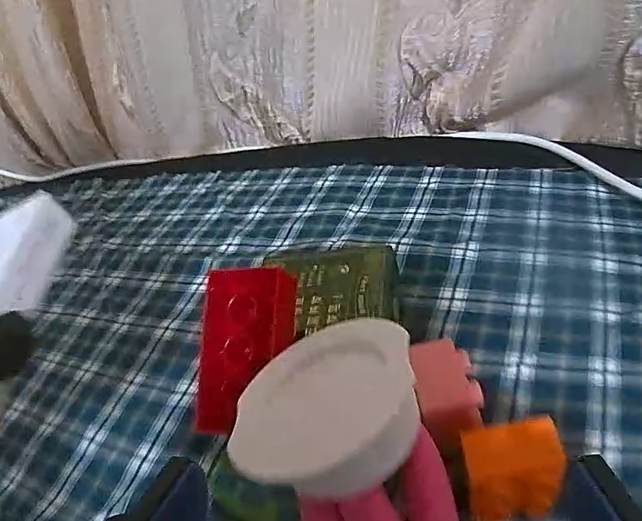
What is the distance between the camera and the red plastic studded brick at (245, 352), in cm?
Approx. 19.0 cm.

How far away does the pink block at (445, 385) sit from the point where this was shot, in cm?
Approx. 17.4 cm.

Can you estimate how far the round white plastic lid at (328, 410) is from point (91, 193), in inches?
Approx. 17.3 in.

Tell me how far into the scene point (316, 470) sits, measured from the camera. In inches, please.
Approx. 5.1 in.

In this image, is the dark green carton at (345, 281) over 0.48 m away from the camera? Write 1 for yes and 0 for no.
0

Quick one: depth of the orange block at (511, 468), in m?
Approx. 0.141 m.

